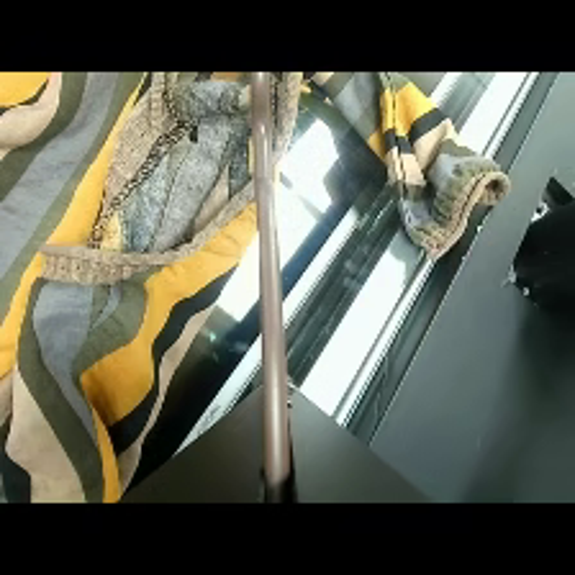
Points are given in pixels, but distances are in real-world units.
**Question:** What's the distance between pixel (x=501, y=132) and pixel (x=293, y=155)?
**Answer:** ~24.0 centimetres

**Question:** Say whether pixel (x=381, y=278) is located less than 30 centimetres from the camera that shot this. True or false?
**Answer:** false

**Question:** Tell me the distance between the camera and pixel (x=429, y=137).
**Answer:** ~50.8 centimetres

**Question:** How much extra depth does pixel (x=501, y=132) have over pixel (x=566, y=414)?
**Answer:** ~9.2 centimetres

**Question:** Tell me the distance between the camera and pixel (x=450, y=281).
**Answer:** ~46.5 centimetres

